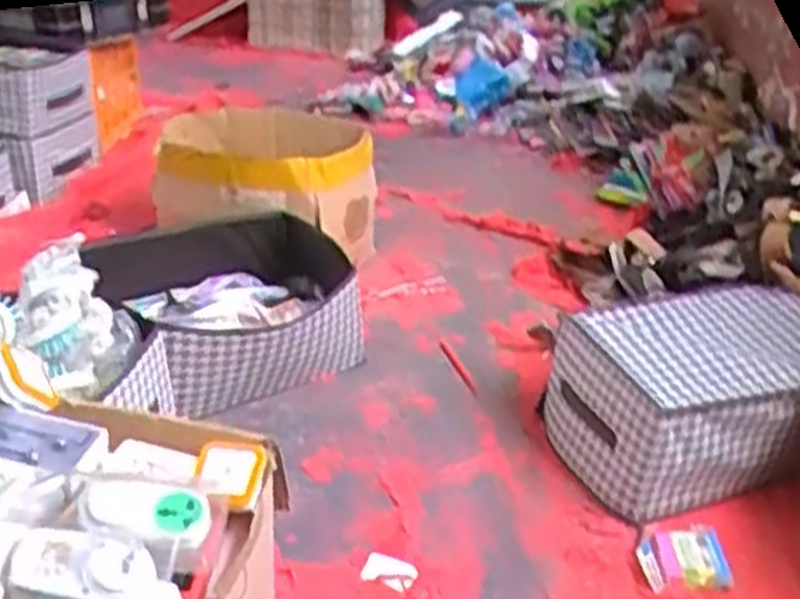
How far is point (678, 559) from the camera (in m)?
1.210
